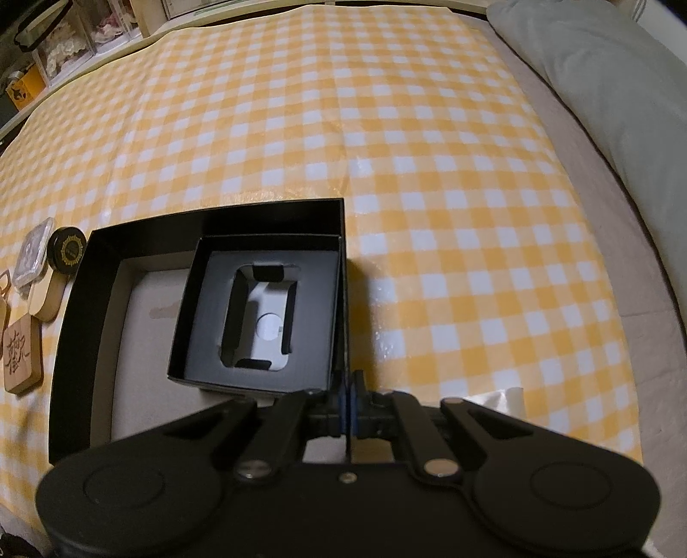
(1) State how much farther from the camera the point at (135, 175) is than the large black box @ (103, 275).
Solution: roughly 7.7 centimetres
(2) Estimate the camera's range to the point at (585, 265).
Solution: roughly 23.2 centimetres
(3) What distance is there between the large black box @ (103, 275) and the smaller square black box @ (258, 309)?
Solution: roughly 13.5 centimetres
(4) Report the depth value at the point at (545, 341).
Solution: roughly 20.7 centimetres
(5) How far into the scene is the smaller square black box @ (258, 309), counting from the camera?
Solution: roughly 20.2 centimetres
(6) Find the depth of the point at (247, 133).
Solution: roughly 28.2 centimetres
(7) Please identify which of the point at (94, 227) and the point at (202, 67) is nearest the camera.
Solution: the point at (94, 227)
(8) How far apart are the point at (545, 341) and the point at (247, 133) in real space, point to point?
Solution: roughly 33.0 centimetres
